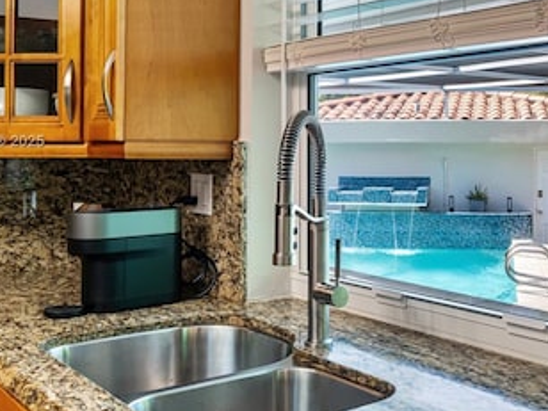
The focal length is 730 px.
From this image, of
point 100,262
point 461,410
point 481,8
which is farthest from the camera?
point 100,262

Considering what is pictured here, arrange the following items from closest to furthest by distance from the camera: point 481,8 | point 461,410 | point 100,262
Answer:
point 461,410
point 481,8
point 100,262

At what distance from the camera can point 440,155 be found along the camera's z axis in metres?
1.79

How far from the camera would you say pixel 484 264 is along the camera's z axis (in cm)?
167

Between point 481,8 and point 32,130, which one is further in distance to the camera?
point 32,130

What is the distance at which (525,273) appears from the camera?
158 centimetres

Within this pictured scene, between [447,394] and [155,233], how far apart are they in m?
1.00

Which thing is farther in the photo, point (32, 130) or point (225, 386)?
point (32, 130)

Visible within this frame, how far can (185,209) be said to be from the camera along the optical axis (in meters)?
2.33

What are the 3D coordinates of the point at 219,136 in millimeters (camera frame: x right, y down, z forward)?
(-148, -197, 2093)

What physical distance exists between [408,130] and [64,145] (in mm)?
997

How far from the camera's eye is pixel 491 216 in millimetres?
1667

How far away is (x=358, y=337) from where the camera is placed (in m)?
1.70

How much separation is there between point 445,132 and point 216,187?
75 centimetres

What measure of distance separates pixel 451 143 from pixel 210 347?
0.80 metres

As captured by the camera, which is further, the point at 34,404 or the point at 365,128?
the point at 365,128

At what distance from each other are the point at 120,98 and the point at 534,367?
1.20m

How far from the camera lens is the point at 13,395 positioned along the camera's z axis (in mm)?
1545

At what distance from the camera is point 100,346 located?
186 centimetres

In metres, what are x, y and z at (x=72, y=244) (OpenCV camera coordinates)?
(-0.50, 0.09, 1.98)

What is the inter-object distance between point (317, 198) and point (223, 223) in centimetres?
49

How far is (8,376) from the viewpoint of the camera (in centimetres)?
156

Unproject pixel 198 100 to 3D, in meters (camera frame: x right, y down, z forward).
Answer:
(-0.20, -0.29, 2.05)
